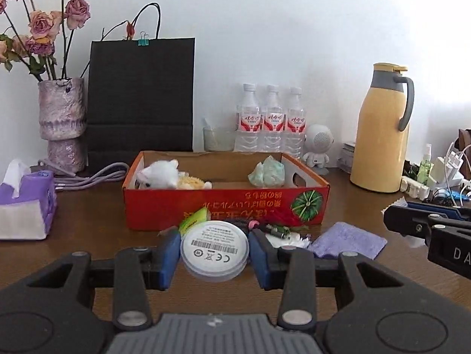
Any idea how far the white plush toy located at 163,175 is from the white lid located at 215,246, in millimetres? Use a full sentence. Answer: The distance of the white plush toy located at 163,175 from the white lid located at 215,246 is about 276 mm.
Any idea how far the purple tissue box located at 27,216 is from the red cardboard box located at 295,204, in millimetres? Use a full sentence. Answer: The distance of the purple tissue box located at 27,216 from the red cardboard box located at 295,204 is about 406 mm.
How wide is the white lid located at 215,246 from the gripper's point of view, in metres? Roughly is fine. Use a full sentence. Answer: A grasp on the white lid located at 215,246 requires a jaw opening of about 0.03 m.
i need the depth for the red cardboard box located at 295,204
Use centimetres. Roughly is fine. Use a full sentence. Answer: The red cardboard box located at 295,204 lies at roughly 43 cm from the camera.
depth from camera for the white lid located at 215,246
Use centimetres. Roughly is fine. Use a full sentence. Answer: The camera is separated from the white lid located at 215,246 by 13 cm.
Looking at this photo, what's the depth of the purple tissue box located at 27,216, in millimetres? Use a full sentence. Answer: In this image, the depth of the purple tissue box located at 27,216 is roughly 335 mm.
